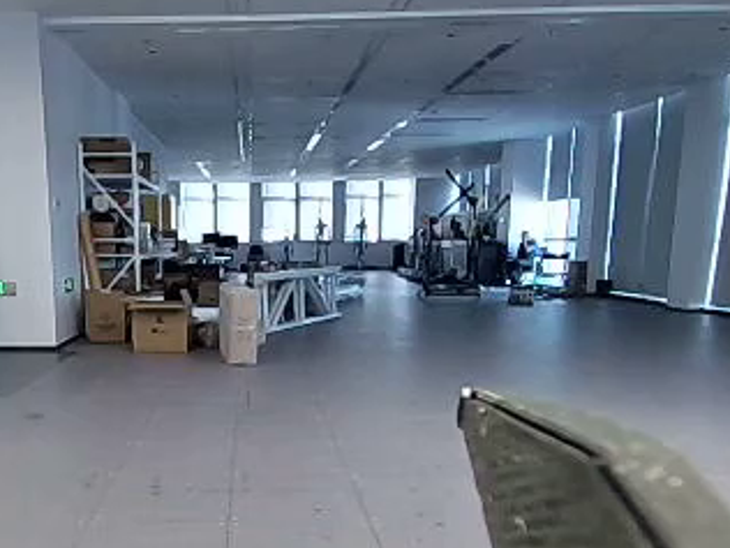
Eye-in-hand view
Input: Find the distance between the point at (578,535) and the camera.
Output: 72 mm, roughly.
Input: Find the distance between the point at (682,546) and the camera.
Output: Depth: 60 mm.
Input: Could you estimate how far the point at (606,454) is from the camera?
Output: It's about 71 mm away.
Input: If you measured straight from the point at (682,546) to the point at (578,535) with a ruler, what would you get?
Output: They're about 13 mm apart.
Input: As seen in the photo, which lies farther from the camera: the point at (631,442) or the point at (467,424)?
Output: The point at (467,424) is the farther one.
